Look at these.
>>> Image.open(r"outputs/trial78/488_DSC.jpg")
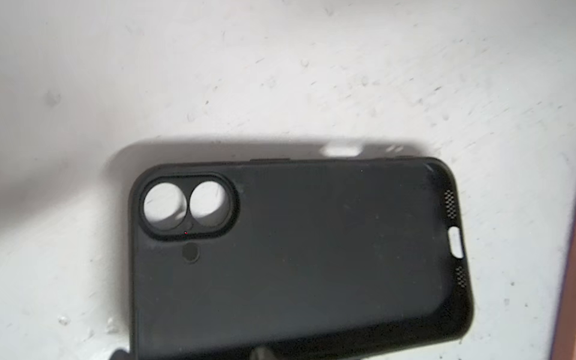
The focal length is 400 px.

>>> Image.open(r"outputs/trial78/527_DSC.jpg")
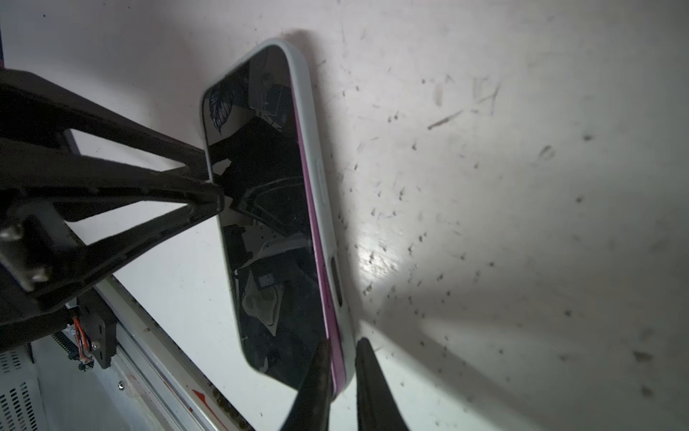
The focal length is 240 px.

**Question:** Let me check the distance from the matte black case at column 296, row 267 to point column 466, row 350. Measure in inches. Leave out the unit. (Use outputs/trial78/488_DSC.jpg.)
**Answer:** 4.6

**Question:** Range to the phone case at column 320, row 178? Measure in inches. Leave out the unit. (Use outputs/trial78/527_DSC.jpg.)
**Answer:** 3.9

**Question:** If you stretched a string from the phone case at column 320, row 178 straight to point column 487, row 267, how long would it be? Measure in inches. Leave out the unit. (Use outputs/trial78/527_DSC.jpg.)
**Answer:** 2.7

